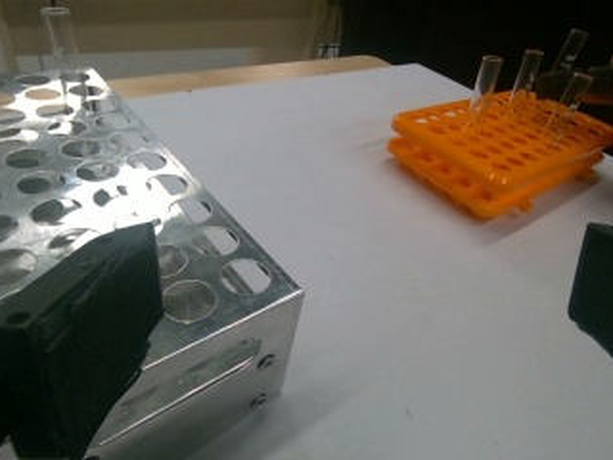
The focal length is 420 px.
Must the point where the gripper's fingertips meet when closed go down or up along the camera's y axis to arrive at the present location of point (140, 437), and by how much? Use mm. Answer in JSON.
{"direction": "down", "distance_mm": 66}

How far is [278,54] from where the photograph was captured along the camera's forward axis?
1.862 meters

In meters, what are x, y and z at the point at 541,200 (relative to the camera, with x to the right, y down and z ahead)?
(0.227, -0.029, 0.391)

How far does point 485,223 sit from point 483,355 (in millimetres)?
142

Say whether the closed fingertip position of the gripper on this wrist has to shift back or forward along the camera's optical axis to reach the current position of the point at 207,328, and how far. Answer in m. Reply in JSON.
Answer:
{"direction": "forward", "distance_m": 0.029}

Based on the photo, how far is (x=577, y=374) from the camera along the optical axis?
238 mm

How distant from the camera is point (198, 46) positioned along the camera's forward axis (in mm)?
1646

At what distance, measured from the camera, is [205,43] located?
1655 millimetres

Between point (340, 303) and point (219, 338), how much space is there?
0.402 feet

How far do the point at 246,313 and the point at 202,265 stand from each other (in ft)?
0.093

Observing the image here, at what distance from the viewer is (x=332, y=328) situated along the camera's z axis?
0.788 ft

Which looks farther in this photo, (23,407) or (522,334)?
(522,334)

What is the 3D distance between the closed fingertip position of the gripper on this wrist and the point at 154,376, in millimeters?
76

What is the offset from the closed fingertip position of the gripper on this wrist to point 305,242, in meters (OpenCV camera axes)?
(-0.014, 0.001, 0.182)

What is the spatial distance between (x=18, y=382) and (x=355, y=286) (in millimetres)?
224

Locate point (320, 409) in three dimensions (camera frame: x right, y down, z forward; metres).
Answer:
(0.007, 0.087, 0.201)

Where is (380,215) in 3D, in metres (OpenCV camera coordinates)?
(0.060, -0.012, 0.333)

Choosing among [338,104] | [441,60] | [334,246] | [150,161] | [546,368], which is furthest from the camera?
[441,60]

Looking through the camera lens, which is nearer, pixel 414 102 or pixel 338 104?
pixel 338 104

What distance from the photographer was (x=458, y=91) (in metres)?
0.601

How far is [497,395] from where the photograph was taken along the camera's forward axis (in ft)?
0.722

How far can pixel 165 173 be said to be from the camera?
20.8 cm

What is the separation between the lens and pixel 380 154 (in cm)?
41.4

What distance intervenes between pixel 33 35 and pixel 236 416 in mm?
1554

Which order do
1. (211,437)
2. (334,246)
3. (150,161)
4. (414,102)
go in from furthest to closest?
1. (414,102)
2. (334,246)
3. (150,161)
4. (211,437)

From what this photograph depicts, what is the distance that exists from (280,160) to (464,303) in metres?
0.201
